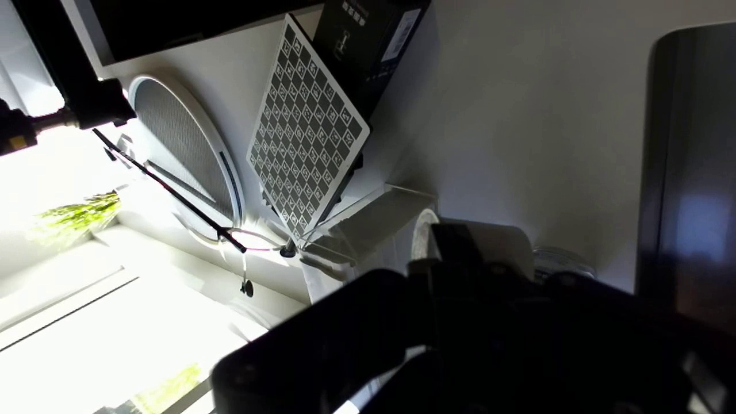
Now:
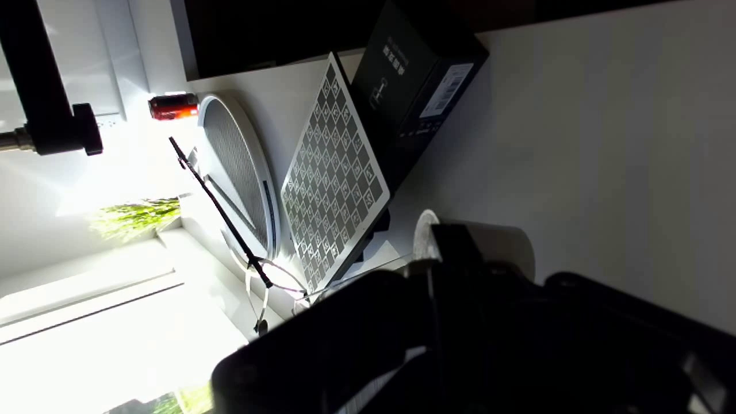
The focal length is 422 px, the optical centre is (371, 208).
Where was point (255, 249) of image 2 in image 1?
[220, 221]
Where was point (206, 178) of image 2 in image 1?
[146, 164]
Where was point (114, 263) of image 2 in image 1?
[53, 273]
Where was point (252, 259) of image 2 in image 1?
[220, 230]
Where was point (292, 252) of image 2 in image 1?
[258, 216]
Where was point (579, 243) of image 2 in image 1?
[522, 142]
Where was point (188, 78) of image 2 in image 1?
[104, 63]
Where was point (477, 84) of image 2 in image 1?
[424, 26]
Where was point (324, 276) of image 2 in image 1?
[310, 220]
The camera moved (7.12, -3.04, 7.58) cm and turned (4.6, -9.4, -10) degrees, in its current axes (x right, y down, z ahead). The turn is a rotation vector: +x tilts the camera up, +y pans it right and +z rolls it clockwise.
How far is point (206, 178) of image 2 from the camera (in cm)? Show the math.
Match in image 1: (146, 164)
Lens distortion: small
Corrected for the turn = (146, 164) rotated by (-4.6, 9.4, 10) degrees = (237, 170)
Parallax in x = 237 - 206 = 31 px
Pixels from centre = 237 - 371 = -134 px
Depth = (focal length × move right - pixels from centre × move ahead) / parallax = (422 × 7.12 - (-134) × 7.58) / 31 = (3004.64 - (-1015.72)) / 31 = 4020.36 / 31 = 129.7 cm
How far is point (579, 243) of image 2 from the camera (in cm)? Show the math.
Match in image 1: (522, 142)
Lens distortion: small
Corrected for the turn = (522, 142) rotated by (-4.6, 9.4, 10) degrees = (611, 208)
Parallax in y = 208 - 243 = -35 px
Pixels from centre = 208 - 208 = 0 px
Depth = (focal length × move down - pixels from centre × move ahead) / parallax = (422 × (-3.04) - 0 × 7.58) / (-35) = (-1282.88 - 0) / (-35) = -1282.88 / (-35) = 36.7 cm
